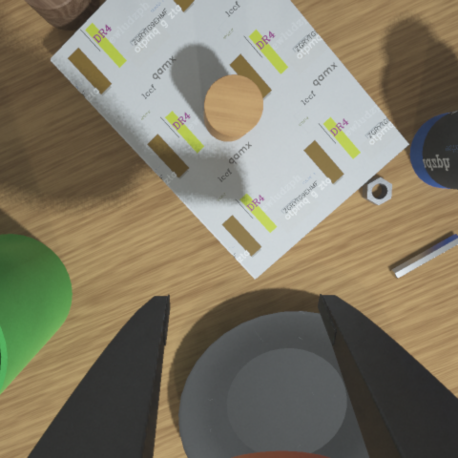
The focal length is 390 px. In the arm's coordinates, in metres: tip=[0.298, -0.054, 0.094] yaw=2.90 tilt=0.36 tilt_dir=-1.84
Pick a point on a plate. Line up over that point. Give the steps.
Plate: at (269, 393)
Where the gripper would land: (227, 249)
Offset right in the picture ≈ 0.031 m
Offset up in the picture ≈ -0.108 m
Picture right, in the arm's axes = (cos(yaw), sin(yaw)) = (cos(2.90), sin(2.90)) = (-0.971, 0.239)
Picture up, in the arm's axes = (-sin(yaw), cos(yaw)) = (-0.239, -0.971)
Move = offset right * picture right + offset up * picture up = 0.031 * (-0.971, 0.239) + (-0.108) * (-0.239, -0.971) = (-0.004, 0.112) m
Target = tip + move = (0.298, -0.054) + (-0.004, 0.112) = (0.294, 0.058) m
Length of the move = sqrt((-0.004)^2 + 0.112^2) = 0.112 m
Lined up already (within 0.02 m)? 0.112 >= 0.02, so no
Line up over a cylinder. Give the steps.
Cylinder: at (232, 107)
Where the gripper would land: (227, 249)
Offset right in the picture ≈ -0.002 m
Offset up in the picture ≈ 0.085 m
Picture right, in the arm's axes = (cos(yaw), sin(yaw)) = (cos(2.90), sin(2.90)) = (-0.971, 0.239)
Picture up, in the arm's axes = (-sin(yaw), cos(yaw)) = (-0.239, -0.971)
Move = offset right * picture right + offset up * picture up = -0.002 * (-0.971, 0.239) + 0.085 * (-0.239, -0.971) = (-0.018, -0.083) m
Target = tip + move = (0.298, -0.054) + (-0.018, -0.083) = (0.280, -0.137) m
Length of the move = sqrt((-0.018)^2 + (-0.083)^2) = 0.085 m
Lined up already (within 0.02 m)? 0.085 >= 0.02, so no
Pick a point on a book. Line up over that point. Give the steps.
Book: at (255, 173)
Where the gripper would land: (227, 249)
Offset right in the picture ≈ 0.015 m
Offset up in the picture ≈ 0.053 m
Picture right, in the arm's axes = (cos(yaw), sin(yaw)) = (cos(2.90), sin(2.90)) = (-0.971, 0.239)
Picture up, in the arm's axes = (-sin(yaw), cos(yaw)) = (-0.239, -0.971)
Move = offset right * picture right + offset up * picture up = 0.015 * (-0.971, 0.239) + 0.053 * (-0.239, -0.971) = (-0.027, -0.048) m
Target = tip + move = (0.298, -0.054) + (-0.027, -0.048) = (0.271, -0.102) m
Length of the move = sqrt((-0.027)^2 + (-0.048)^2) = 0.055 m
Lined up already (within 0.02 m)? 0.055 >= 0.02, so no
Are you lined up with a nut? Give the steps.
Nut: at (383, 196)
Where the gripper would land: (227, 249)
Offset right in the picture ≈ 0.104 m
Offset up in the picture ≈ 0.037 m
Picture right, in the arm's axes = (cos(yaw), sin(yaw)) = (cos(2.90), sin(2.90)) = (-0.971, 0.239)
Picture up, in the arm's axes = (-sin(yaw), cos(yaw)) = (-0.239, -0.971)
Move = offset right * picture right + offset up * picture up = 0.104 * (-0.971, 0.239) + 0.037 * (-0.239, -0.971) = (-0.110, -0.011) m
Target = tip + move = (0.298, -0.054) + (-0.110, -0.011) = (0.188, -0.065) m
Length of the move = sqrt((-0.110)^2 + (-0.011)^2) = 0.111 m
Lined up (within 0.02 m)? 0.111 >= 0.02, so no
